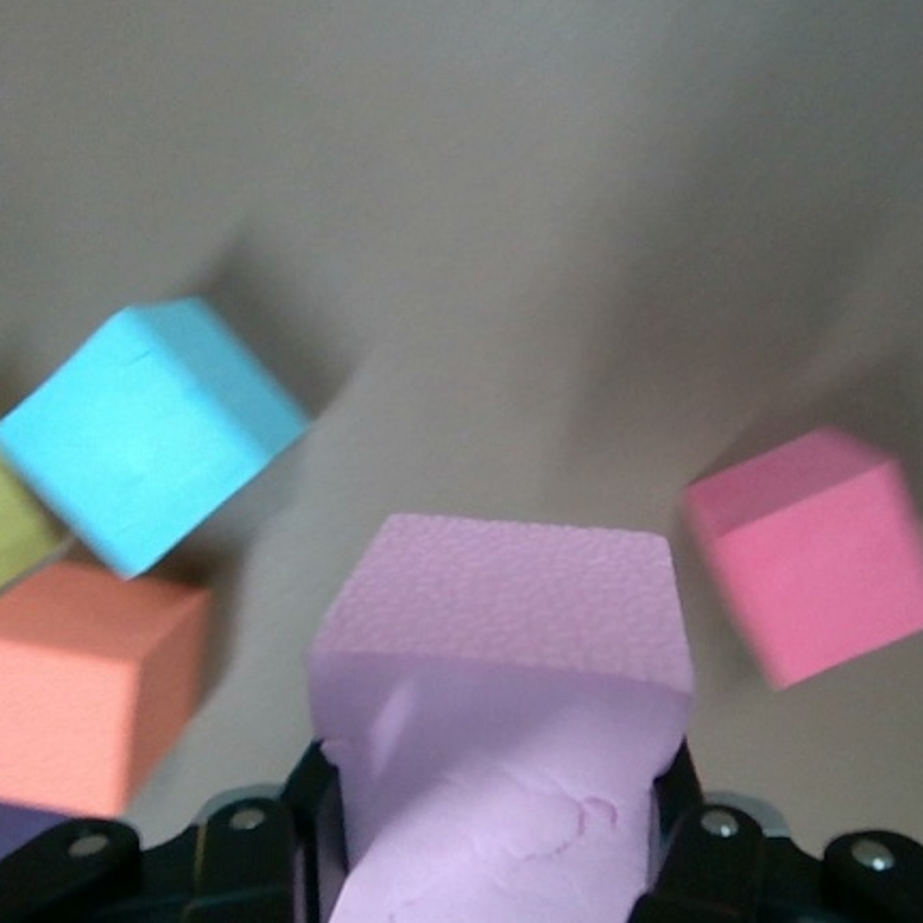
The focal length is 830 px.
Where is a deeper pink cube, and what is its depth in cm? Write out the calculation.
Position in the image: (816, 557)
Edge pixels: (773, 448), (862, 654)
Apparent size = sqrt((862 - 773)**2 + (654 - 448)**2) = 224 px
Real size ~ 7.9 cm
Depth = focal length * real size / apparent size = 830 * 7.9 / 224 = 29.3 cm
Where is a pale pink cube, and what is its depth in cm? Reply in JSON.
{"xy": [500, 643], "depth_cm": 13.3}
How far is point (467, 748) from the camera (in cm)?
13.2
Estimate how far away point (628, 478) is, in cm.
32.2
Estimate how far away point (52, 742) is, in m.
0.273
